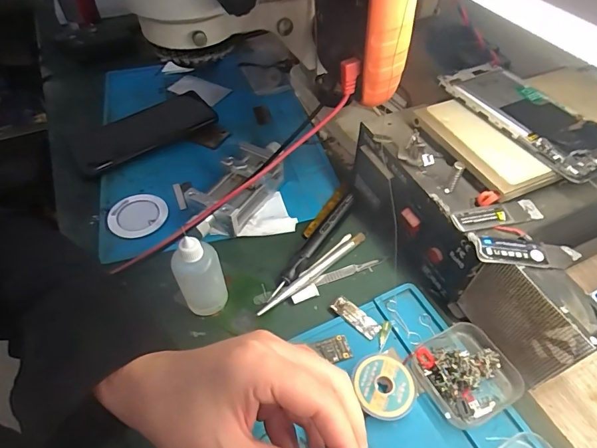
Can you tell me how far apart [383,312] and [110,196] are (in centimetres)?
30.2

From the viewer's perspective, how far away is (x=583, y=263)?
0.37 m

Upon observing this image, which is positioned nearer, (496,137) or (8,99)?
(496,137)

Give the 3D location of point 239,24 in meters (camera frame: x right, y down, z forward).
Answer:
(-0.053, -0.179, 0.354)

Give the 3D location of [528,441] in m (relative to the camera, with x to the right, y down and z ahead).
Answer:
(0.155, 0.146, 0.265)

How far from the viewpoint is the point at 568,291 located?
0.815 feet

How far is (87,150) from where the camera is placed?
1.529 feet

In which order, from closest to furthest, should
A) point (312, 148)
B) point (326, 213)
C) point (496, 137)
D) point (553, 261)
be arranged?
point (553, 261) → point (496, 137) → point (326, 213) → point (312, 148)

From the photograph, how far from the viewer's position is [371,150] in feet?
1.18

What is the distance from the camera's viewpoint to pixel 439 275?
32.1cm

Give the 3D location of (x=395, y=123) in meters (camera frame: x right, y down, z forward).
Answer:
(0.090, -0.093, 0.366)

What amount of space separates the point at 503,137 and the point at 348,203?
0.15 m

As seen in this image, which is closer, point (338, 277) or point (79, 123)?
point (338, 277)

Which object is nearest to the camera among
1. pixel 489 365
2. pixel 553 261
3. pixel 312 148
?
pixel 553 261

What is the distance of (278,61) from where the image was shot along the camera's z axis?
579mm

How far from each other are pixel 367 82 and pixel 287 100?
0.27 meters

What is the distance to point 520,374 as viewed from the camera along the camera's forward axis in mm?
285

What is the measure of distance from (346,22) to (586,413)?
32.5 centimetres

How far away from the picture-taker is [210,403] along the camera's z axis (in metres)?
0.20

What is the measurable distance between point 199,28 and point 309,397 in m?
0.31

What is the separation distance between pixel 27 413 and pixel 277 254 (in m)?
0.22

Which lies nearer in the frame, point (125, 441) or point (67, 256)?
point (125, 441)

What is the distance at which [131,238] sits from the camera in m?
0.38
